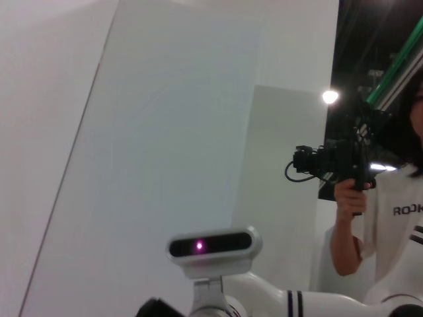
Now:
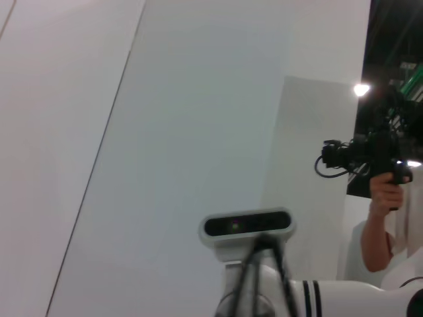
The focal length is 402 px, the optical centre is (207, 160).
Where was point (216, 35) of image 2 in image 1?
[187, 45]
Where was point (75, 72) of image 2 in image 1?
[43, 82]
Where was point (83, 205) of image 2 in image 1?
[53, 216]
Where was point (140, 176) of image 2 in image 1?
[111, 185]
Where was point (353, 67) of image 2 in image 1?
[322, 75]
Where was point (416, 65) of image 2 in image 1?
[383, 72]
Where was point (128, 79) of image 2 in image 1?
[99, 88]
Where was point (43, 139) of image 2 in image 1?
[11, 149]
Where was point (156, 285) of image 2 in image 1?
[128, 295]
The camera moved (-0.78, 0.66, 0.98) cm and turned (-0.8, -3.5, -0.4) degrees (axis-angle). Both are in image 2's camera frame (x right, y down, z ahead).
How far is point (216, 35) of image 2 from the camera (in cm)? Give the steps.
Same point in image 1: (187, 45)
Lens distortion: small
Without the rotation = (187, 45) rotated by (0.8, 3.5, 0.4) degrees = (212, 39)
Disparity in x = 212 − 216 = -4 px, too small to triangulate
Depth ≈ 96.9 cm
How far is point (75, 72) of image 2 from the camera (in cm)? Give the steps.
Same point in image 1: (43, 82)
Lens distortion: small
Without the rotation = (43, 82) rotated by (0.8, 3.5, 0.4) degrees = (71, 77)
Disparity in y = 77 − 72 = 5 px, too small to triangulate
Depth ≈ 73.6 cm
